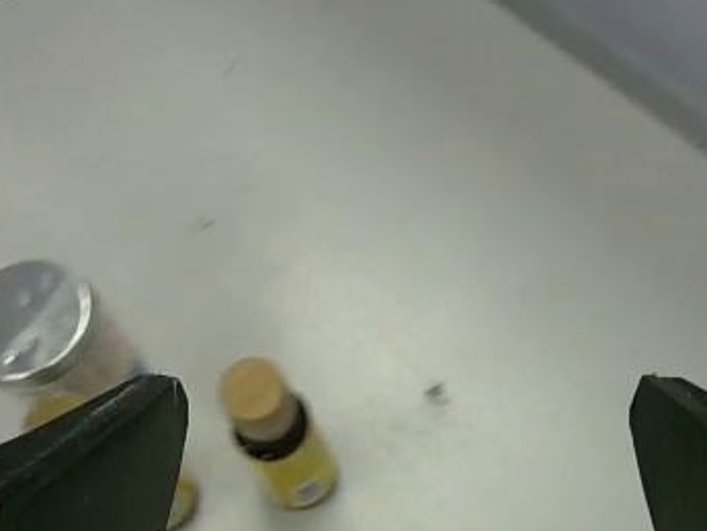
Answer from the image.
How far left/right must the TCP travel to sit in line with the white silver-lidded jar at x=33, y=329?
16.0 centimeters to the left.
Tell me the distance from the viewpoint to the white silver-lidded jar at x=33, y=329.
About 34.5 centimeters.
